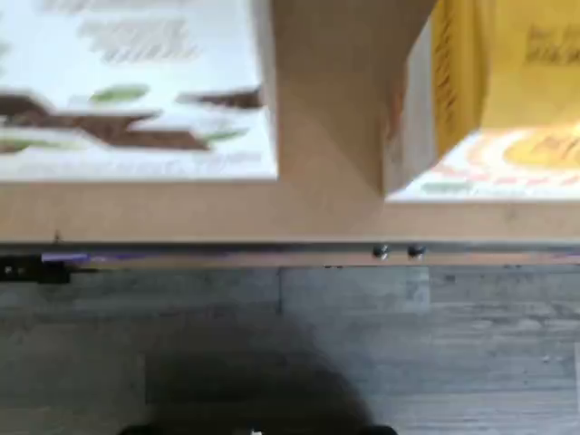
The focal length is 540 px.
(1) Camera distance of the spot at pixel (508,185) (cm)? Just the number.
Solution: 20.5
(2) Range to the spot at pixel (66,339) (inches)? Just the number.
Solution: 38.1
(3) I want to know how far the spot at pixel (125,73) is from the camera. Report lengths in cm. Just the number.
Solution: 12.0
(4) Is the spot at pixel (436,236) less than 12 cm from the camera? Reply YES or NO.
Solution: NO
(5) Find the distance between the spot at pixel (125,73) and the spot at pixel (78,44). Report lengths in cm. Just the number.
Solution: 1.5
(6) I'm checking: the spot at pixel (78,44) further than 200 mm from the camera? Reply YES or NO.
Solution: NO
